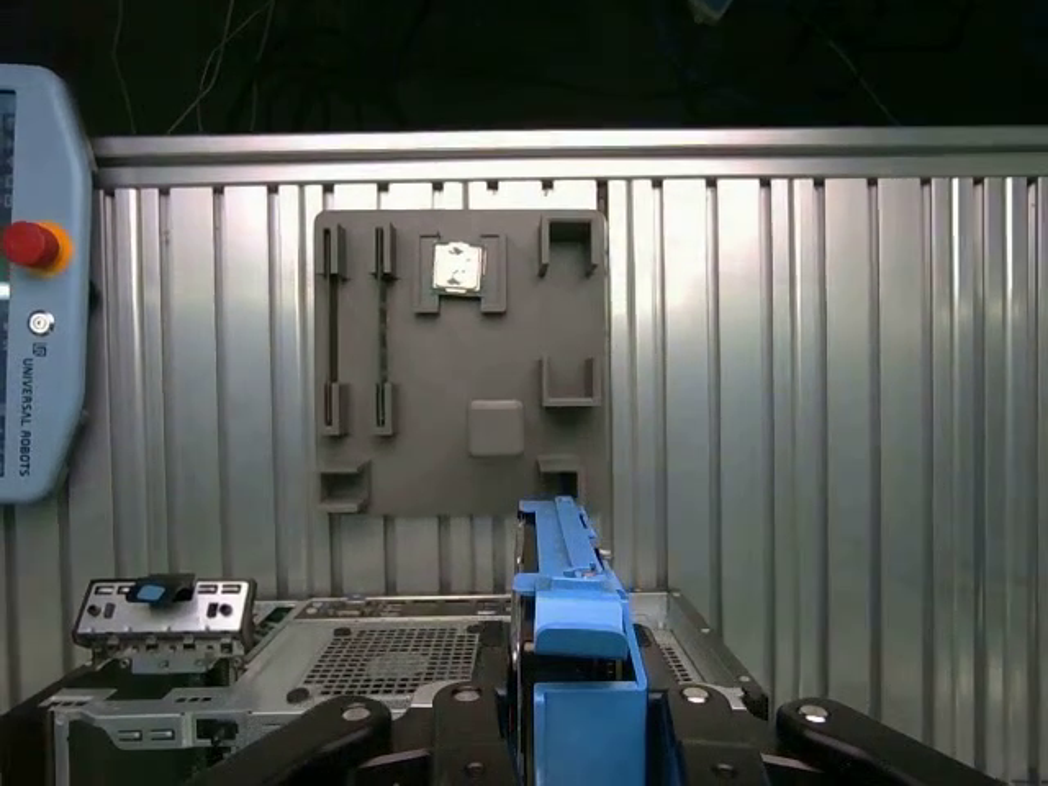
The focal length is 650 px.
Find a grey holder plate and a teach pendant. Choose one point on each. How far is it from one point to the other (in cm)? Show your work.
Grey holder plate: pixel (459, 361), depth ~ 46.1 cm
Teach pendant: pixel (33, 277), depth ~ 42.8 cm
Difference across the image ~ 28.7 cm
Depth difference = 46.1 - 42.8 = 3.3 cm
Distance = sqrt(difference across the image**2 + depth difference**2) = sqrt(28.7**2 + 3.3**2) = 28.9 cm
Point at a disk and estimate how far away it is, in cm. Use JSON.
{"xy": [564, 598], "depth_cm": 13.6}
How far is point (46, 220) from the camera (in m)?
0.43
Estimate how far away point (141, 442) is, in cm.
46.9
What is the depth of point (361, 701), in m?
0.11
